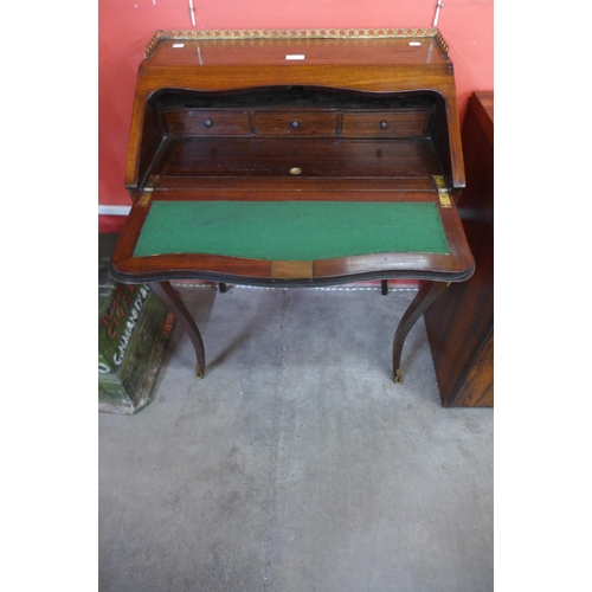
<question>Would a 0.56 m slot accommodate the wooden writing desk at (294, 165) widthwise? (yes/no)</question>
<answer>No.</answer>
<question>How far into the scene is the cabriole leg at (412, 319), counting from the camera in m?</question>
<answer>1.60</answer>
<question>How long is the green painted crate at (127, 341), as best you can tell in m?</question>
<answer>0.48</answer>
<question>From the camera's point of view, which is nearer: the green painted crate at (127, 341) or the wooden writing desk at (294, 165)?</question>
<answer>wooden writing desk</answer>
